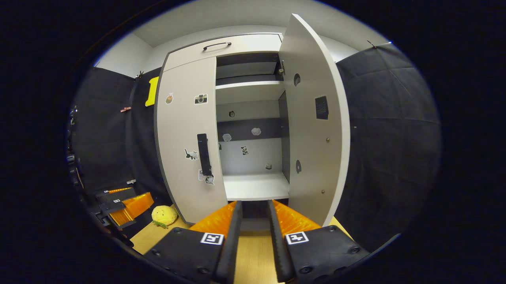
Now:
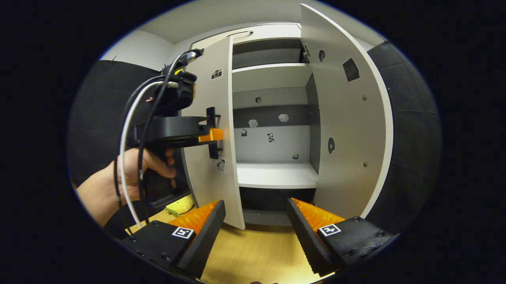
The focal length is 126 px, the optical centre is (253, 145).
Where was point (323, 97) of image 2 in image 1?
[294, 121]
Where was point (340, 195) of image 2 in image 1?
[307, 209]
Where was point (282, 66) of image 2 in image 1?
[256, 85]
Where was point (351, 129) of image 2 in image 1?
[315, 160]
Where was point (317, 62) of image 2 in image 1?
[291, 82]
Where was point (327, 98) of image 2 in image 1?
[297, 123]
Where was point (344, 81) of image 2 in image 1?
[314, 116]
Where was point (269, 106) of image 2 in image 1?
[243, 120]
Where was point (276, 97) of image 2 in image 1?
[249, 110]
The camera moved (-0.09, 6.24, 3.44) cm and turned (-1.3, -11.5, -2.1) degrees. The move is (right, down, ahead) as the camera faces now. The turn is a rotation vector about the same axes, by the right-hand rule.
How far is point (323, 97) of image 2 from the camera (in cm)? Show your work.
In image 1: (294, 121)
Lens distortion: too large to triangulate
Depth by eye ≈ 26.8 cm
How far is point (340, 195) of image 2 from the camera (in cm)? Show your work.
In image 1: (307, 209)
Lens distortion: too large to triangulate
Depth by eye ≈ 18.3 cm
